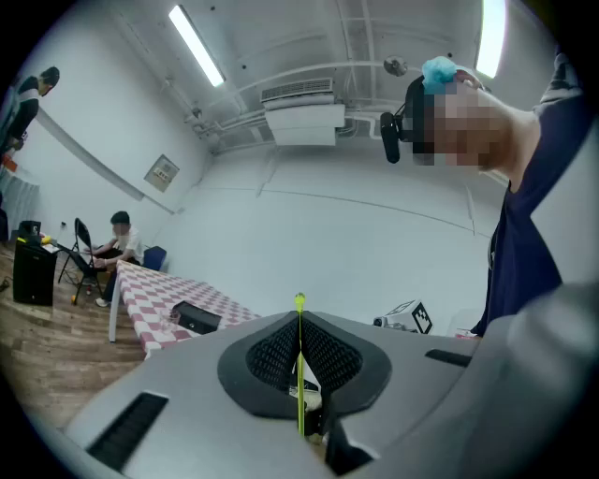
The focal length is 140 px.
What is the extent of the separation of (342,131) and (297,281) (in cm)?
178.9

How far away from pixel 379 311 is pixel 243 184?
2.297 m

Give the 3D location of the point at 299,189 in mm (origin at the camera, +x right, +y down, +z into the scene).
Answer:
(8, -619, 1657)

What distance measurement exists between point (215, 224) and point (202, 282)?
0.807m

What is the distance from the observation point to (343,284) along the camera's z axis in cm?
115.3

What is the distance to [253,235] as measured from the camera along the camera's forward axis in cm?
158.3

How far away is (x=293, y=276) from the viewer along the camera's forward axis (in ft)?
4.240

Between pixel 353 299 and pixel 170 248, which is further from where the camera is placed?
pixel 170 248

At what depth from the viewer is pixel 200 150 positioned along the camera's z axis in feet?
7.625

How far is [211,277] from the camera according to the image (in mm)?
1530

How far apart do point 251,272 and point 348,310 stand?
1.006 m

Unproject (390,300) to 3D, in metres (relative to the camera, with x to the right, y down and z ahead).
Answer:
(0.760, 0.505, 1.003)

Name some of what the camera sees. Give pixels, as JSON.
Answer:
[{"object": "star stick", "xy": [299, 370]}]

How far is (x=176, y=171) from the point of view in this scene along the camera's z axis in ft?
6.718

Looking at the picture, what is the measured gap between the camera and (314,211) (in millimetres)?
1492

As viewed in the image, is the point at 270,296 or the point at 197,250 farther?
the point at 197,250

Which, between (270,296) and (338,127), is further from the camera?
(338,127)

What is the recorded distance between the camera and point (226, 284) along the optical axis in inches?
56.70
